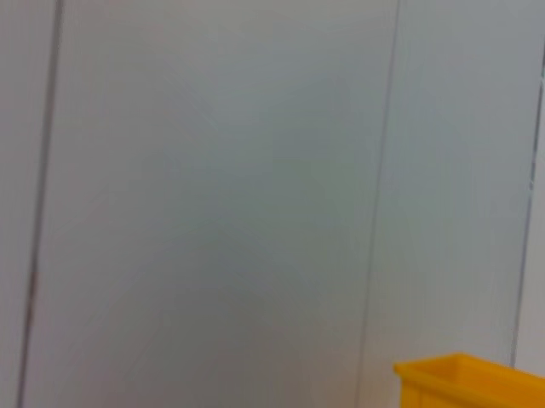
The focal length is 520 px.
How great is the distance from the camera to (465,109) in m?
0.746

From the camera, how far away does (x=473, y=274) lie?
795 mm

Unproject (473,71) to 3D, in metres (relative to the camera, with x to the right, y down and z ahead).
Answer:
(0.297, -0.194, 0.752)

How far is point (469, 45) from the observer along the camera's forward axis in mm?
741

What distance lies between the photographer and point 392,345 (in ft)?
2.228

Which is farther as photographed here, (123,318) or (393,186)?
(393,186)

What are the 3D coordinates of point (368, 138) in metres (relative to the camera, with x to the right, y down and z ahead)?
(0.121, -0.081, 0.619)

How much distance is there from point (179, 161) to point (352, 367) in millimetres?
343

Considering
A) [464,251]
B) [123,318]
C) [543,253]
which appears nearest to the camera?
[123,318]

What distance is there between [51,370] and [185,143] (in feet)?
0.699

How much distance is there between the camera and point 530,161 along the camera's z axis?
88.7 centimetres

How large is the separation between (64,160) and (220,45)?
0.584 feet

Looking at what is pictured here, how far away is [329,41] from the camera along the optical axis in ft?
1.854

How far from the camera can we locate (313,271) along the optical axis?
57.7cm

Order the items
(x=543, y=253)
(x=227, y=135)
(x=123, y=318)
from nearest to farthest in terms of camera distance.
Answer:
1. (x=123, y=318)
2. (x=227, y=135)
3. (x=543, y=253)

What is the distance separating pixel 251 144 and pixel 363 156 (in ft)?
0.551

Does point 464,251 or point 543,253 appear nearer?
point 464,251

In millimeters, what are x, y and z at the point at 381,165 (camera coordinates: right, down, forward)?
(141, -51, 639)

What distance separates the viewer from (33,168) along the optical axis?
384mm

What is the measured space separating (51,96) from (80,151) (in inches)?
1.78

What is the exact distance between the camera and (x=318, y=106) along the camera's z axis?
56.2 centimetres

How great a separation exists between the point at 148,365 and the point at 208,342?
6.2cm
